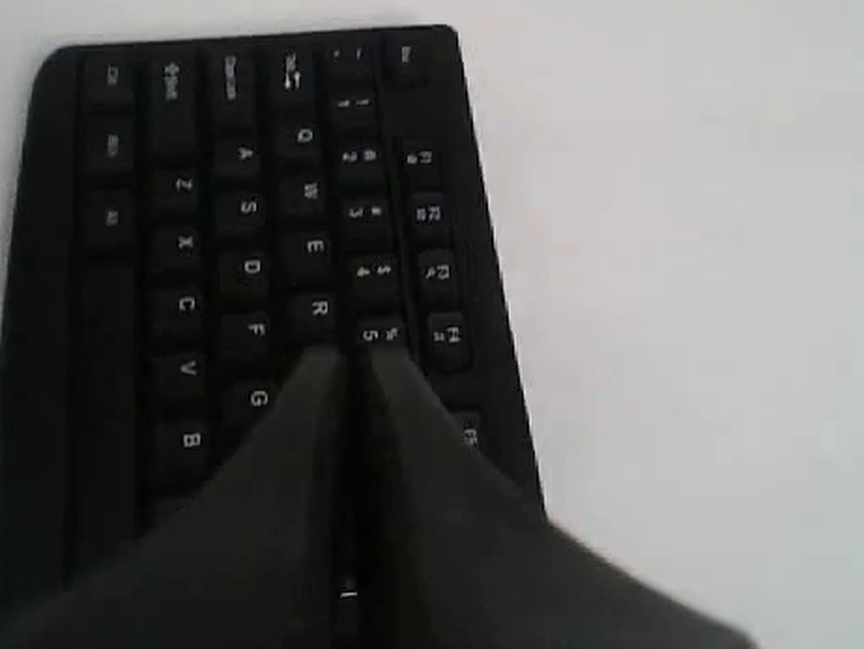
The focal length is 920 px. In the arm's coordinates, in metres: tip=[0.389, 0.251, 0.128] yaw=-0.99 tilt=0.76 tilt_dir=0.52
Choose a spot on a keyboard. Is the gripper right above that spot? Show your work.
Keyboard: pixel (240, 202)
Where the gripper would land: (303, 535)
Error right in the picture ≈ -0.023 m
Error up in the picture ≈ 0.093 m
Picture right, in the arm's axes = (cos(yaw), sin(yaw)) = (cos(-0.99), sin(-0.99)) = (0.549, -0.836)
Picture up, in the arm's axes = (-sin(yaw), cos(yaw)) = (0.836, 0.549)
Move = error right × picture right + error up × picture up = -0.023 × (0.549, -0.836) + 0.093 × (0.836, 0.549) = (0.065, 0.070) m
Target = tip + move = (0.389, 0.251) + (0.065, 0.070) = (0.454, 0.321) m
Distance to move = √(0.065² + 0.070²) = 0.096 m
Lined up (within 0.02 m)? 0.096 ≥ 0.02, so no
